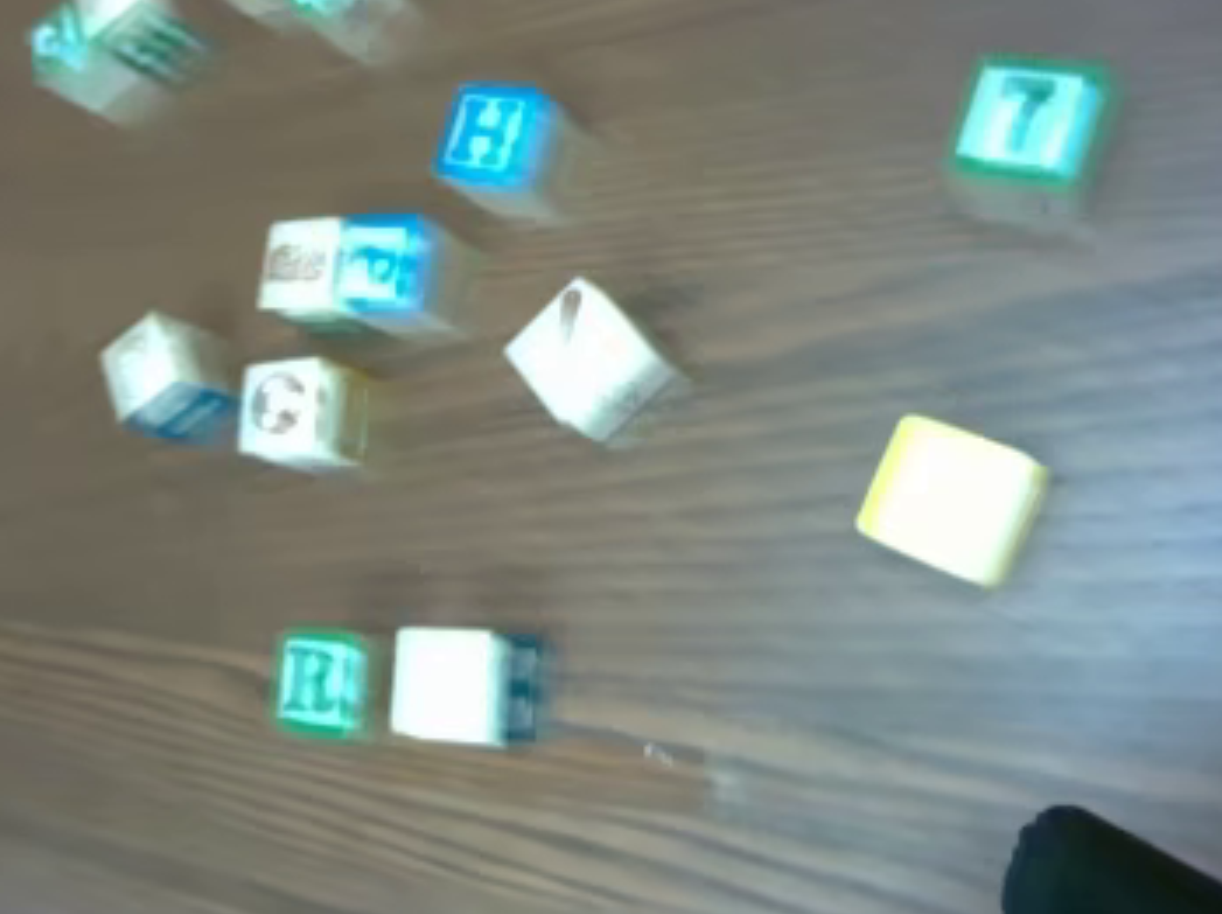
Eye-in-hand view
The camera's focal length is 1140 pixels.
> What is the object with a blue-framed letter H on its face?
It is a toy alphabet block.
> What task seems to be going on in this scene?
Picking up or sorting toy blocks
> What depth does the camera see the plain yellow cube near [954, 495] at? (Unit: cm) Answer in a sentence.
The photo places the plain yellow cube near [954, 495] at a depth of 25.2 cm.
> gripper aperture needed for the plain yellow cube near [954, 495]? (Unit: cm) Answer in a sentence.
The estimated width of the plain yellow cube near [954, 495] is 3.4 cm.
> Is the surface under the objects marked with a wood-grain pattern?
Yes, the surface has a wood-grain pattern.
